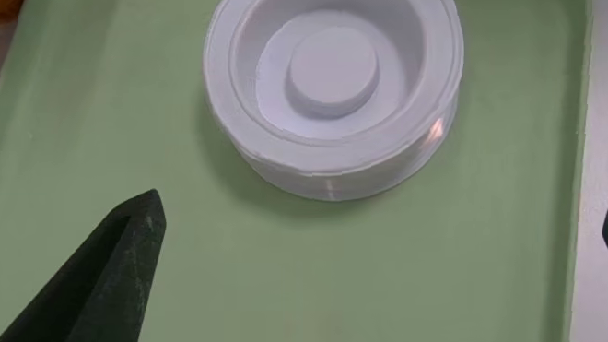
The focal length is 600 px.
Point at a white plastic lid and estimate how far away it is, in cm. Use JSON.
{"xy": [335, 41], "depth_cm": 25.4}
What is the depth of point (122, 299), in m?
0.100
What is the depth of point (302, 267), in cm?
25.4
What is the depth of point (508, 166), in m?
0.252
